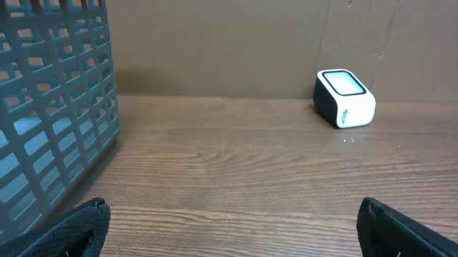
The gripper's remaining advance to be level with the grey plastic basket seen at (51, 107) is 156 millimeters.
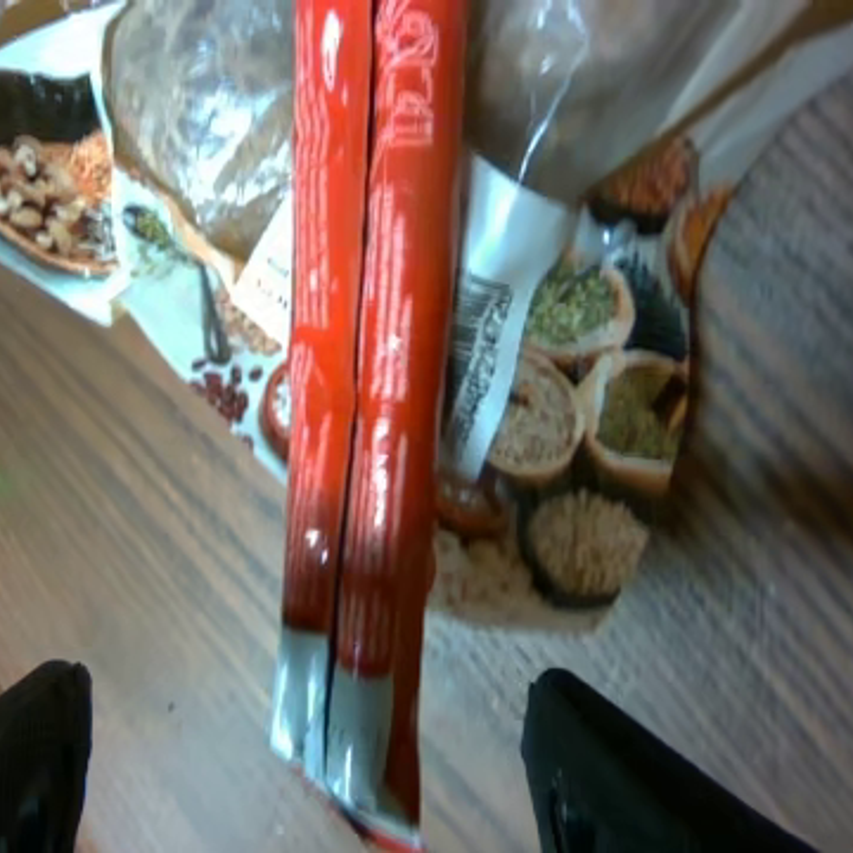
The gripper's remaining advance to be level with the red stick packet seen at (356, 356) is 11 millimeters.
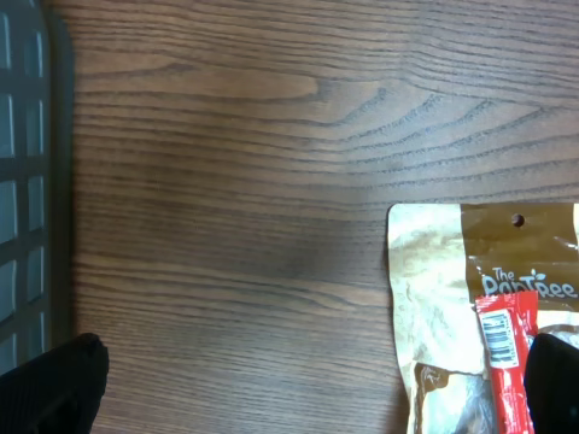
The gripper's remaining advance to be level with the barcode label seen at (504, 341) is 97 millimeters.
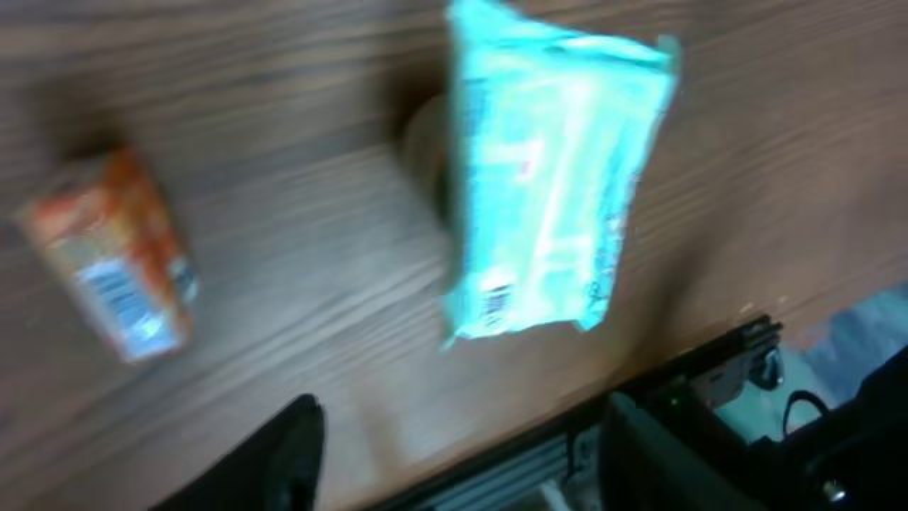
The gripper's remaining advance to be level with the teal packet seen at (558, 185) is 79 millimeters.
